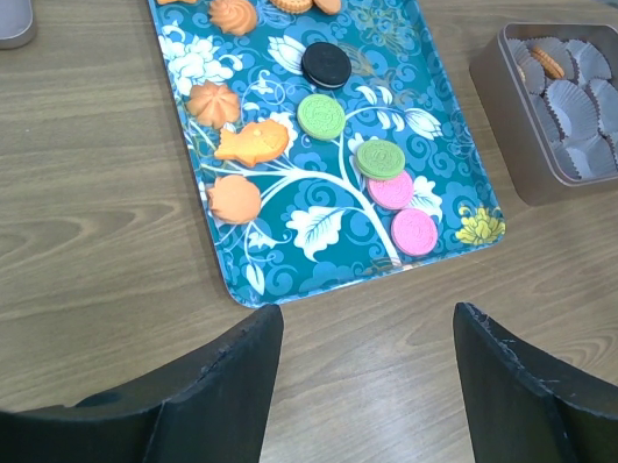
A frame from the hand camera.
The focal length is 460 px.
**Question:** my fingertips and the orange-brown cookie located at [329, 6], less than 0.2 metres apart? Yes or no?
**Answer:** no

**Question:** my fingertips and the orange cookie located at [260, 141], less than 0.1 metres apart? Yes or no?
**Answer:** no

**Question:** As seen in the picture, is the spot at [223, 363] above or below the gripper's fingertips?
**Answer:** below

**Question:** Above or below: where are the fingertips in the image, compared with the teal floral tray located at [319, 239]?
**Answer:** below

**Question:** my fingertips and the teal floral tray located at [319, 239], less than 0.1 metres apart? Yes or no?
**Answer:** no

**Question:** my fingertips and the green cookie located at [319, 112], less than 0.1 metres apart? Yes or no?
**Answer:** no

